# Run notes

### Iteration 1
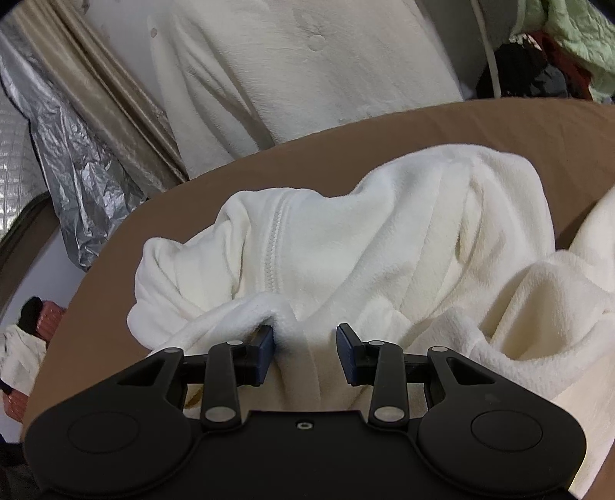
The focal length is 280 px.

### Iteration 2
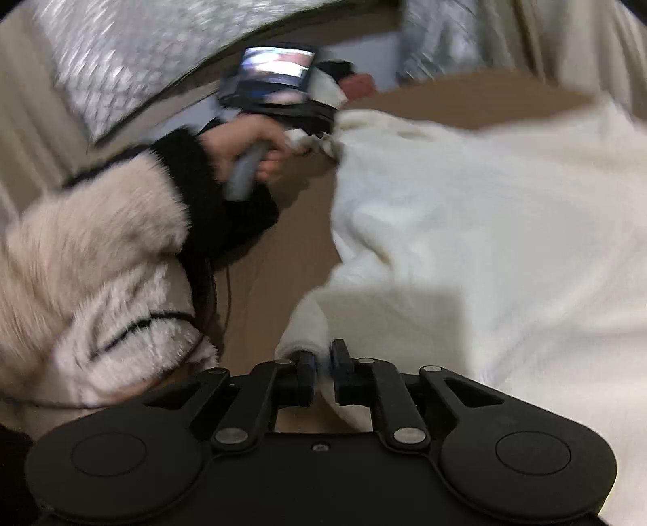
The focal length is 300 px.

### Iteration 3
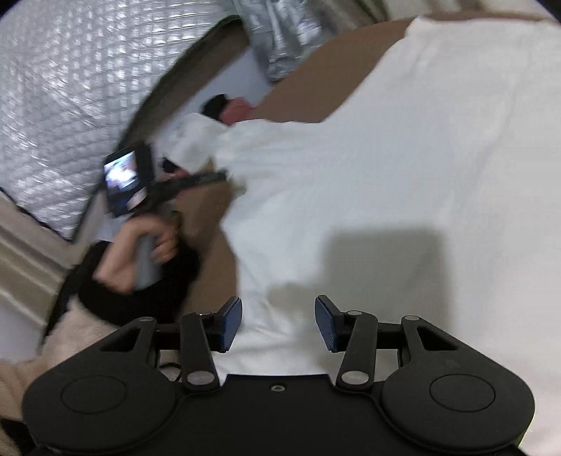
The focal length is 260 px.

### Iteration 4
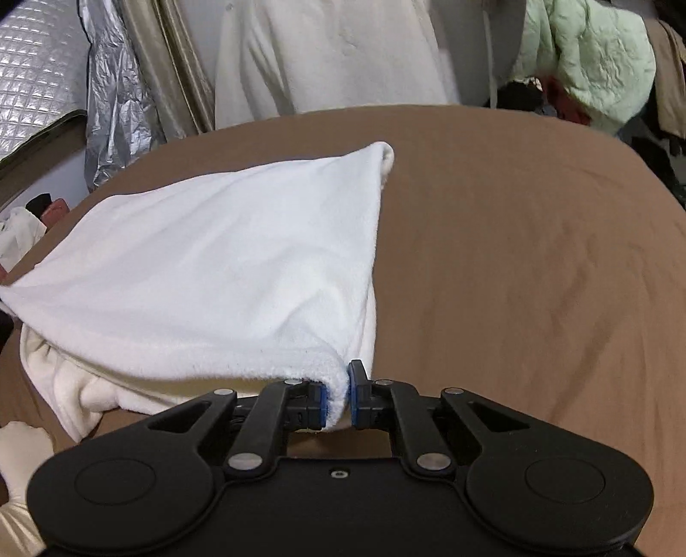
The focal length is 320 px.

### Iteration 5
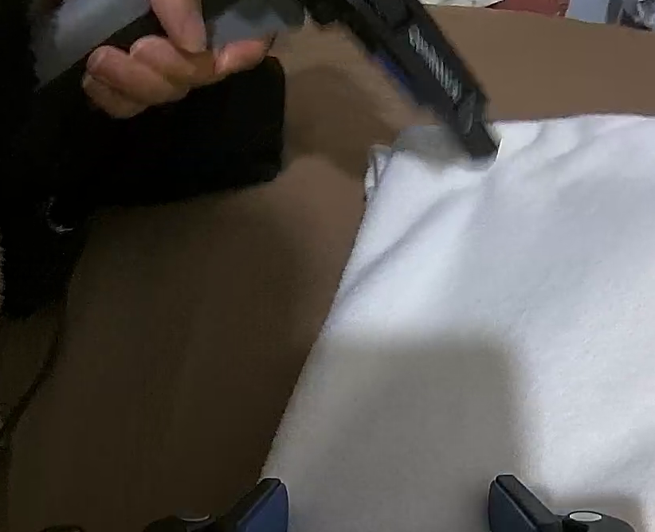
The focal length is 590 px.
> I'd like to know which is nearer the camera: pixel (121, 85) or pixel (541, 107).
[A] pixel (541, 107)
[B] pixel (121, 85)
B
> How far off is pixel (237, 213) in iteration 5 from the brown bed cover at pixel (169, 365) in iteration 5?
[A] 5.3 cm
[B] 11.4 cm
B
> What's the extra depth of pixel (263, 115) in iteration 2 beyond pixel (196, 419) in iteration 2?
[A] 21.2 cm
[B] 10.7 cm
A
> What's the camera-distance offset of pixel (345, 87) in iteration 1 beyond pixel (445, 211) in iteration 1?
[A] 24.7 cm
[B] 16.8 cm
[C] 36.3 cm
C
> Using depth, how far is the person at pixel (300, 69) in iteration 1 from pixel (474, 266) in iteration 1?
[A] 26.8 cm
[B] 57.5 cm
B
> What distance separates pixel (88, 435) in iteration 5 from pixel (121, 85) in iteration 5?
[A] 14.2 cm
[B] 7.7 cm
A
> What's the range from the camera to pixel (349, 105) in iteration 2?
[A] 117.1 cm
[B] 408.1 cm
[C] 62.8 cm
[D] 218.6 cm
C
